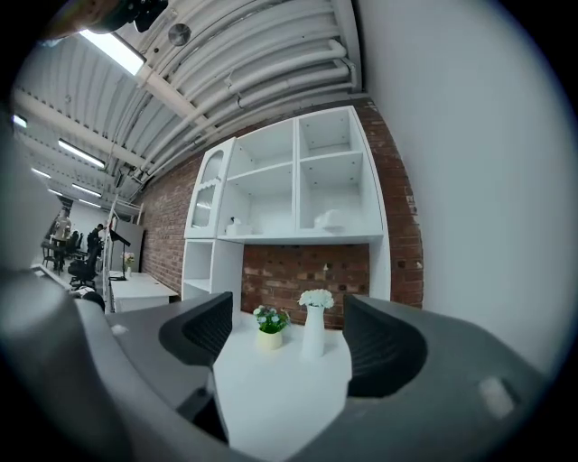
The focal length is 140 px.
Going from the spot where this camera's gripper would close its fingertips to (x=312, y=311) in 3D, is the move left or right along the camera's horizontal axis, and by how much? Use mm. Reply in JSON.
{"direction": "right", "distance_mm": 109}

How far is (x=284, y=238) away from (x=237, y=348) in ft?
1.761

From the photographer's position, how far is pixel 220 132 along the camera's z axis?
1294 mm

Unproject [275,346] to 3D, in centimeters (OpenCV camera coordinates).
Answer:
(-5.3, 53.3, 50.2)

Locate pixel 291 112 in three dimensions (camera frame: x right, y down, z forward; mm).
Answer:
(34, -1116, 1064)

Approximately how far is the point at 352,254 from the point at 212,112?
1822 mm

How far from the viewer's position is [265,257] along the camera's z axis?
83.2 centimetres

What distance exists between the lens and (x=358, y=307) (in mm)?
72

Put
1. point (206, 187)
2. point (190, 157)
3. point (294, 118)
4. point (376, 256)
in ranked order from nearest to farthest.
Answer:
point (376, 256) < point (294, 118) < point (206, 187) < point (190, 157)

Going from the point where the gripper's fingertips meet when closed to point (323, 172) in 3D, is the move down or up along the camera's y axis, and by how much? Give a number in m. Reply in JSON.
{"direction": "up", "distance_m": 0.312}

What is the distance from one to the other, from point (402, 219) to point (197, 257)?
3.941 feet

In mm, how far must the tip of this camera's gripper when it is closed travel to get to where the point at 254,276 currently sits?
797

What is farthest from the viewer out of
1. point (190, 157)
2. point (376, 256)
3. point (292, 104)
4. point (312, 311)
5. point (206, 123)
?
point (190, 157)

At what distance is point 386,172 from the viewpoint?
2.221 ft

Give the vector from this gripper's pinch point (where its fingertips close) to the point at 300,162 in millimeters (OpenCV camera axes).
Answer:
(59, -327, 422)

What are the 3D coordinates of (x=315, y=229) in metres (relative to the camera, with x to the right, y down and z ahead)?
(0.093, 0.001, 0.447)

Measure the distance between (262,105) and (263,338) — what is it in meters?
1.740

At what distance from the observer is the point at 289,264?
2.525ft

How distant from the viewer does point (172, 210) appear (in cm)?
143.3

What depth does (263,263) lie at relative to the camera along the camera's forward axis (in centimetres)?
82.9

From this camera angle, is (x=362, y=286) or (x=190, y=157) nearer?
(x=362, y=286)

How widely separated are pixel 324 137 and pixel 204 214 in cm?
80.8

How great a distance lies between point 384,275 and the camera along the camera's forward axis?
36.1 cm

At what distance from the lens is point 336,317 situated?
623 millimetres

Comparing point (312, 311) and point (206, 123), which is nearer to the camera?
point (312, 311)

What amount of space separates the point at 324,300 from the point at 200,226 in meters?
0.710

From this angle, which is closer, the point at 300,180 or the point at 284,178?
the point at 300,180
